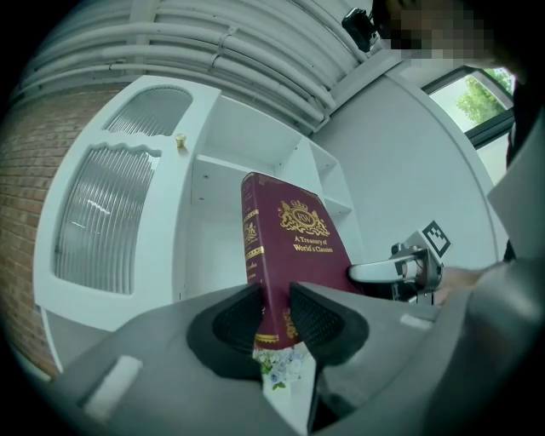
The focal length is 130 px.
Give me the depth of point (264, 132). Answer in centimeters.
49 cm
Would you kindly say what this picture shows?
A gripper's jaws are in front of a dark red hardcover book with gold lettering, with an open white cabinet behind it.
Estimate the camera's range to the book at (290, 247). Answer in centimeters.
14 cm
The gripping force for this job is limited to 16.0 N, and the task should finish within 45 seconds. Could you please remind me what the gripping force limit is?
The gripping force limit is 16.0 N.
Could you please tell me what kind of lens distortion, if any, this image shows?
Strong fisheye distortion with dark corners.
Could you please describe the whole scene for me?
A wide-angle view looks past dark gripper jaws at a maroon book with gold decoration, in front of a white cabinet whose ribbed-glass door is open. A brick wall is on the left, white pipes run along the ceiling, and a window with greenery outside is at the upper right. A person with a pixelated face is partly visible at the top right, and another metal gripping device with a black-and-white marker is on the right.
